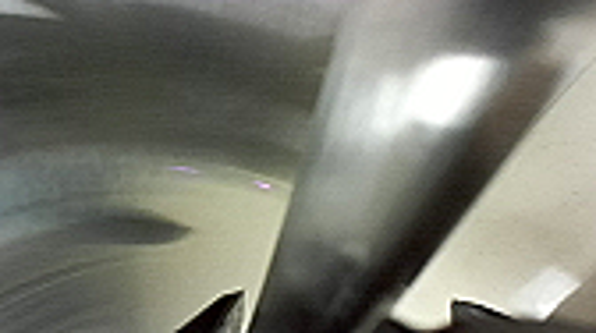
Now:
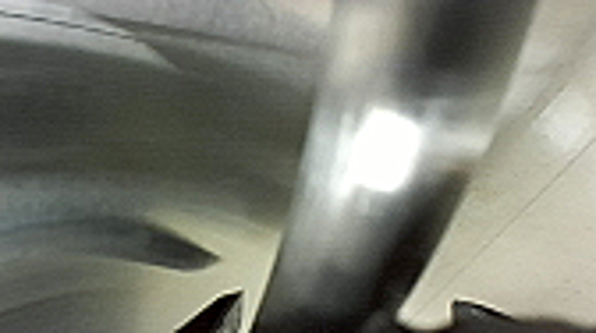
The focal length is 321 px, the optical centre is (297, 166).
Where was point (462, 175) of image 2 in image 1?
moved
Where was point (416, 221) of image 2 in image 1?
on the gripper
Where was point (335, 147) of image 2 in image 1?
moved
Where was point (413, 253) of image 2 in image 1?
on the gripper
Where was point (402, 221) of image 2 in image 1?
on the gripper
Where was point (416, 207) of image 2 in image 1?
on the gripper
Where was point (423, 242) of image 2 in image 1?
on the gripper
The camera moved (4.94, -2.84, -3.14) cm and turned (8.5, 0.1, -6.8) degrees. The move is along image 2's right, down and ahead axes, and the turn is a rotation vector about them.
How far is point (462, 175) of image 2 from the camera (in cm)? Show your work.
Match in image 1: it moved, so can't triangulate
Estimated depth ≈ 7.2 cm
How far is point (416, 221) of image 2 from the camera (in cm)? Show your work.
Match in image 1: it moves with the camera, so can't triangulate
Estimated depth ≈ 7.2 cm
